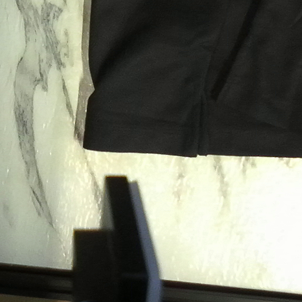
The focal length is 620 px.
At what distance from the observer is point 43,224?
538 mm

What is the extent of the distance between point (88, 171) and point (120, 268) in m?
0.425

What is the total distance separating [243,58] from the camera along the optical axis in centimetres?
50.6

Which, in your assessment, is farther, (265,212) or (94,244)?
(265,212)

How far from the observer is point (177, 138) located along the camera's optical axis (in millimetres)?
514

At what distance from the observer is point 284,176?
1.752 feet

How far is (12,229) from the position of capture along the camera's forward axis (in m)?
0.539

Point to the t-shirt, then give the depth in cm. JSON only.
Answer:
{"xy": [260, 52], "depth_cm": 50.7}

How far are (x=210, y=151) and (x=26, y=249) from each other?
0.182m

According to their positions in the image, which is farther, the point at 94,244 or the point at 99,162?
the point at 99,162

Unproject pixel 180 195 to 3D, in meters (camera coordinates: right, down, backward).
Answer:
(0.024, 0.038, -0.535)

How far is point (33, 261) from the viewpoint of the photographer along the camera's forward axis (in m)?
0.544

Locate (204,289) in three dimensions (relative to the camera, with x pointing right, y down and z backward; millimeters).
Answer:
(46, 122, -549)

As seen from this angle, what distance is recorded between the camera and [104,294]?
0.108 m

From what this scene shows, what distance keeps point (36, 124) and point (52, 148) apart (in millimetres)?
25

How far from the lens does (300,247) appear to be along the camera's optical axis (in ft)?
1.787
